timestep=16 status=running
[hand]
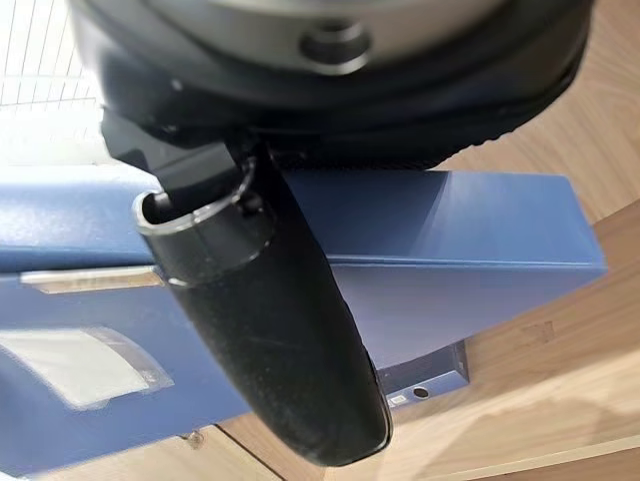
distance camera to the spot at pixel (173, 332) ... 13 cm
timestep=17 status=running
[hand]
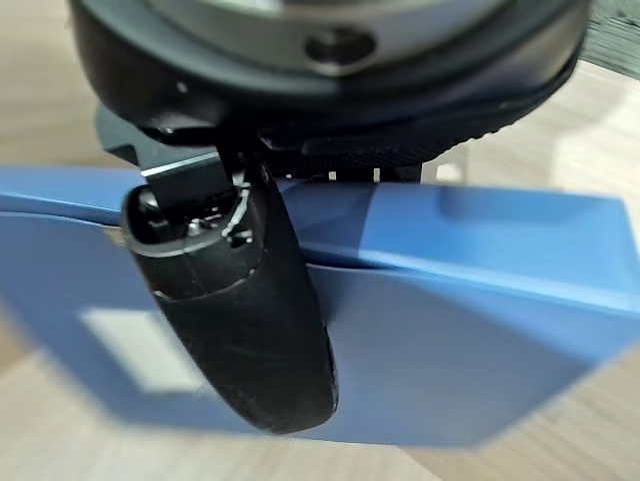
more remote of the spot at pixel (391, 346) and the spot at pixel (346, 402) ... the spot at pixel (346, 402)
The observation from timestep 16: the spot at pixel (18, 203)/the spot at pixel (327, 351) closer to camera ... the spot at pixel (327, 351)
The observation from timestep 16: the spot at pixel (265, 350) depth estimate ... 7 cm
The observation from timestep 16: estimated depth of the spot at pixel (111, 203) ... 9 cm
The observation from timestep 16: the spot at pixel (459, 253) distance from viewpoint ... 9 cm
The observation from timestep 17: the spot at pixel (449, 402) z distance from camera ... 11 cm
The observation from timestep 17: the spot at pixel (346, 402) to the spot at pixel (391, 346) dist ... 5 cm
